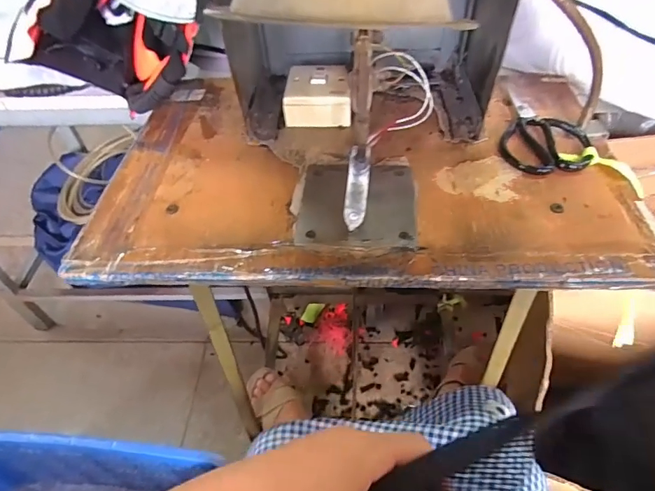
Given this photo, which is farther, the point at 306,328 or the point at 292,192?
the point at 306,328

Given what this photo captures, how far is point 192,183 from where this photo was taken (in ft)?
1.703

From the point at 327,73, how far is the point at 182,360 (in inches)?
35.48

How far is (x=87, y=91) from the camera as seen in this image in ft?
2.443

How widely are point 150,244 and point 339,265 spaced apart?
203mm

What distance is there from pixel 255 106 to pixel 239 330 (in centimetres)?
81.9

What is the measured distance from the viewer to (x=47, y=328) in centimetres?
128.5

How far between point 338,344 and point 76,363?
2.355 ft

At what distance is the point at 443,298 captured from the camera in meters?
1.049

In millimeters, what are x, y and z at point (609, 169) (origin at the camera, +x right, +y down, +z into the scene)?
(326, -88, 488)

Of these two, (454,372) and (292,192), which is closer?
(292,192)

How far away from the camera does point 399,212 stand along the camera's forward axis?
1.542 feet

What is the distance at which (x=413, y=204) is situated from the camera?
0.474m

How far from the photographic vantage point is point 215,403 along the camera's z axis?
43.44 inches

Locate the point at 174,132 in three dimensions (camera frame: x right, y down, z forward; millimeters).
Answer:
(-209, -154, 599)

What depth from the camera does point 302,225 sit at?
0.462 metres

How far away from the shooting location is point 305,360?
3.856 ft

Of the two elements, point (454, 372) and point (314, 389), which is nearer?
point (454, 372)

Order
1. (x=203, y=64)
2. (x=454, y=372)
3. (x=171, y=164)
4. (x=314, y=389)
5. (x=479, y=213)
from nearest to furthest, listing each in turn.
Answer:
1. (x=479, y=213)
2. (x=171, y=164)
3. (x=203, y=64)
4. (x=454, y=372)
5. (x=314, y=389)

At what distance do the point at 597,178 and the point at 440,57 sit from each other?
30.0 cm

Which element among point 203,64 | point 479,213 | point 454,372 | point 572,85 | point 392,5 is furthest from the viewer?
point 454,372

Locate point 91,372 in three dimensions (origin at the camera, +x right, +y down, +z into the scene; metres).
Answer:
(-0.639, 0.345, 1.184)

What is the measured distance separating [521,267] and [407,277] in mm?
110
